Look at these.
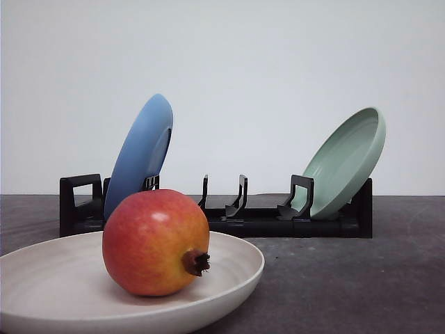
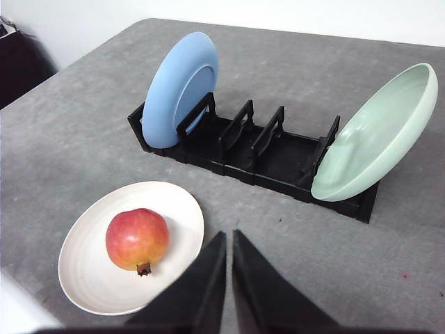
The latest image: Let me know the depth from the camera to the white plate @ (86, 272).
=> 42.2 centimetres
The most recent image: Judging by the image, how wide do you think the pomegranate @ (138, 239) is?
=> 7.9 centimetres
